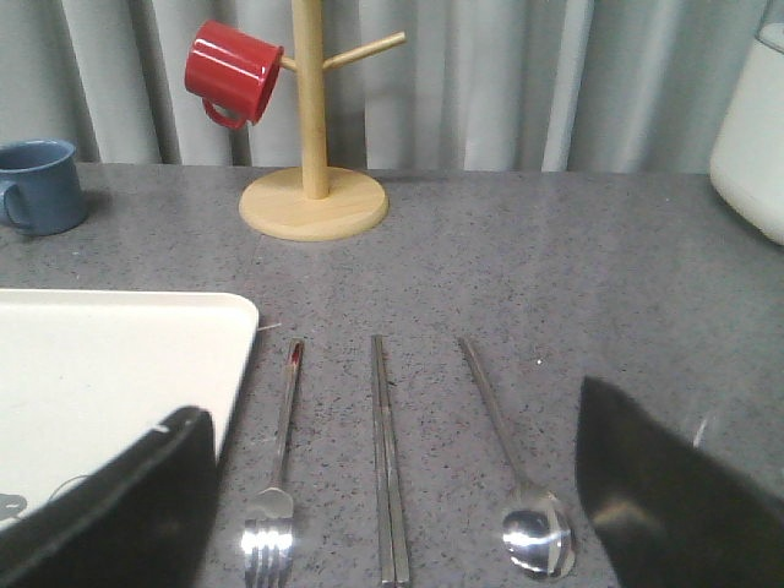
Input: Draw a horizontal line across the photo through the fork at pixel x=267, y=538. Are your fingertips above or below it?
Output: Above
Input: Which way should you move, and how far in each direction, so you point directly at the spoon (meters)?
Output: Right 0.073 m; down 0.164 m
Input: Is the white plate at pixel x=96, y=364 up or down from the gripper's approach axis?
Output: Down
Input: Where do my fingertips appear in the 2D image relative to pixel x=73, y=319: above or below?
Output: Below
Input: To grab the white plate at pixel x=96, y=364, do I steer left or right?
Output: Left
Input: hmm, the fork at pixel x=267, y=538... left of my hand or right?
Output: Left
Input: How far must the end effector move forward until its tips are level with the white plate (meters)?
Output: 0.267 m
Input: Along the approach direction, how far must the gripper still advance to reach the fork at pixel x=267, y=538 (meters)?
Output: 0.141 m
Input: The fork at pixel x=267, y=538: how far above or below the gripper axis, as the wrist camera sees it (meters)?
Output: Down 0.157 m
